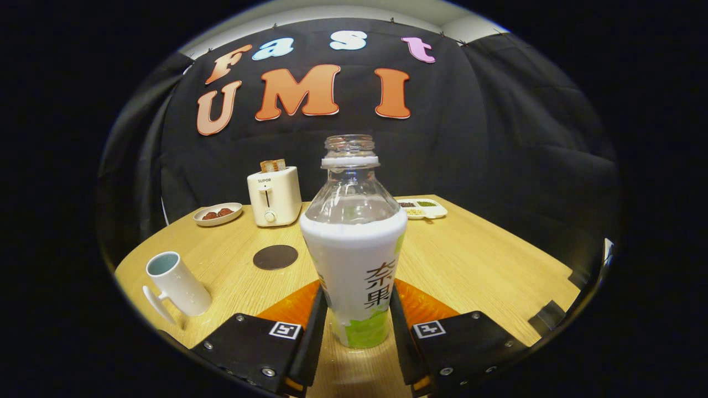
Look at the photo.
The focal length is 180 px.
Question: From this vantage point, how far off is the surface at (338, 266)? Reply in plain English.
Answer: About 3.4 inches from the camera.

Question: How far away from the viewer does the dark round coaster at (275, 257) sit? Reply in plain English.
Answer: It's about 11.9 inches away.

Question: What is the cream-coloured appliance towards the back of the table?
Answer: A toaster

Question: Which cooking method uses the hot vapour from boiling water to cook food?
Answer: Steaming

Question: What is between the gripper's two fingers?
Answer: A clear plastic bottle with a white and green label is between the fingers.

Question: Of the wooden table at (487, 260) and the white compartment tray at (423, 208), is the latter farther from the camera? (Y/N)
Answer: Y

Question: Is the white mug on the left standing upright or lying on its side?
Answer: Standing upright

